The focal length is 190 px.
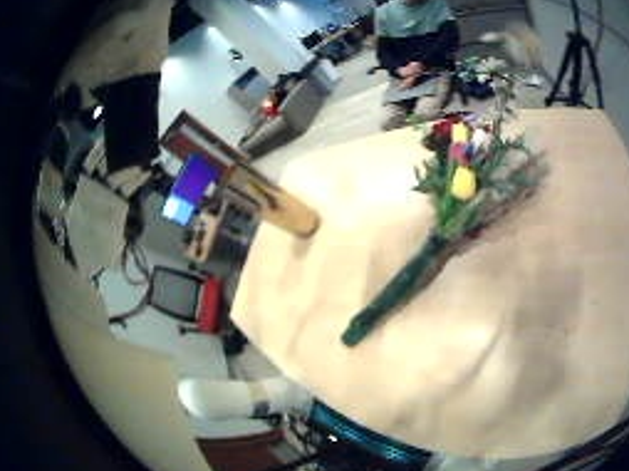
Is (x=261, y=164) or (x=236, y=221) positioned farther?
(x=261, y=164)

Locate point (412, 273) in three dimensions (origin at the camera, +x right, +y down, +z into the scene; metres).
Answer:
(0.164, 0.071, 0.290)

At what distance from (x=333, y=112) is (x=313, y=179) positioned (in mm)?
2490

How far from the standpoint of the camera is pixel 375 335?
1.115 feet

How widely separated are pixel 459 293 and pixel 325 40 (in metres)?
6.12

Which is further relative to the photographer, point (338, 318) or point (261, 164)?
point (261, 164)

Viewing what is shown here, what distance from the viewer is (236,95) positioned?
3481 millimetres

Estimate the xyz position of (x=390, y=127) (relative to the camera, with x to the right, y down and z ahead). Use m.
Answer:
(0.384, -0.583, 0.836)

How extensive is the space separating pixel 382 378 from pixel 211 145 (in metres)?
4.82

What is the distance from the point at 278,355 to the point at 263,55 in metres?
4.14

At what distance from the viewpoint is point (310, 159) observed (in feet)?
2.59

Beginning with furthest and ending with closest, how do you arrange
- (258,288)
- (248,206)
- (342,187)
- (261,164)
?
(261,164)
(258,288)
(342,187)
(248,206)

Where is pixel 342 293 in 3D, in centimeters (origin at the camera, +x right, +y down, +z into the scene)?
(6.2, 13.8, 43.0)

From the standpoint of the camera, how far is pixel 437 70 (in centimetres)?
62.3

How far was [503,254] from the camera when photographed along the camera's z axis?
21.0 cm

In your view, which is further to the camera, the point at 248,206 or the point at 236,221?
the point at 236,221

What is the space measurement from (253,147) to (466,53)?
13.039ft

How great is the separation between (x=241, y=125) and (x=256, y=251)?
4338mm

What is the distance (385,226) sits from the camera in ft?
1.35

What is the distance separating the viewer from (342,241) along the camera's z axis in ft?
1.60

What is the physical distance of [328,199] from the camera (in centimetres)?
59.7

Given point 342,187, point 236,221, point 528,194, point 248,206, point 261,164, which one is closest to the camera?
point 528,194

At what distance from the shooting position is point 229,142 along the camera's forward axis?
3889mm
